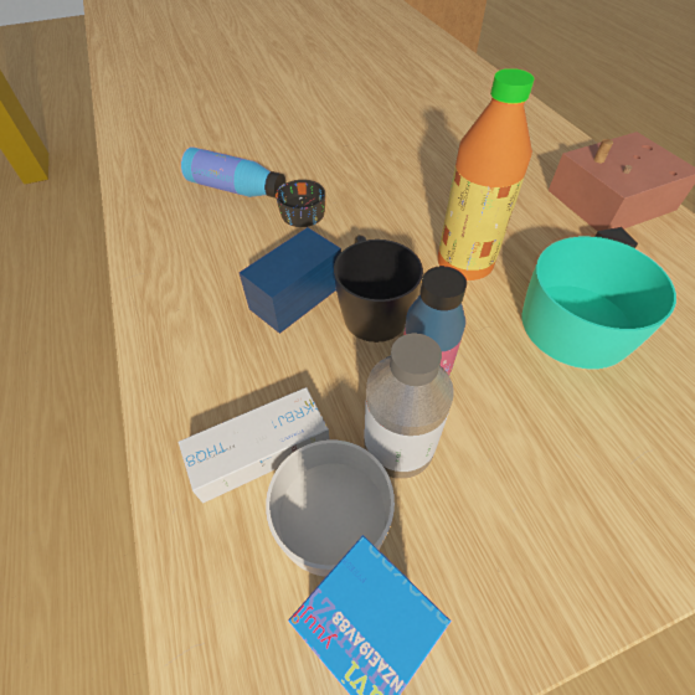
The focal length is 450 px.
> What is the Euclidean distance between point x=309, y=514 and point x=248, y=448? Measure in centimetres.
7
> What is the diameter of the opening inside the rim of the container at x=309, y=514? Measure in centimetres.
8
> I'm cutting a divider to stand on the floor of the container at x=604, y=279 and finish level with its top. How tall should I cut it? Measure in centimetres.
6
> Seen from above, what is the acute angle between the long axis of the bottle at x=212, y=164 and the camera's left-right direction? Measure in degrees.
23
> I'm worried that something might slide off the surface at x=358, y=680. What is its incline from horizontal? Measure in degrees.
0
